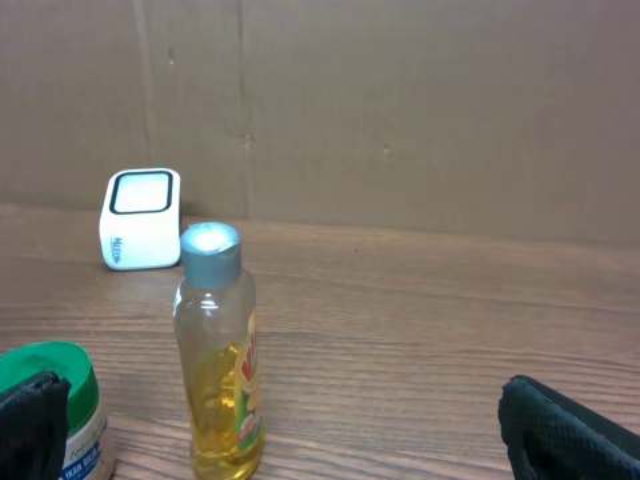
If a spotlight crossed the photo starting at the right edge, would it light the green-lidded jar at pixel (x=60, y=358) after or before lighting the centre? after
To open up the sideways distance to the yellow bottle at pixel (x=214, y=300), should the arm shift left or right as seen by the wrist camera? right
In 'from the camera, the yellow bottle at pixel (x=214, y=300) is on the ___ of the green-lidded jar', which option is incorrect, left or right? left
